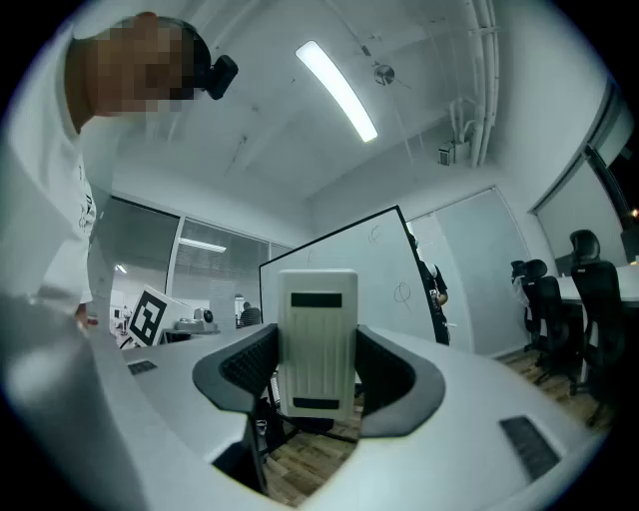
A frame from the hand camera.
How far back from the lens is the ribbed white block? 0.09 m
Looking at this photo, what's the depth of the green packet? green packet not visible
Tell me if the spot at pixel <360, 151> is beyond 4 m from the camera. no
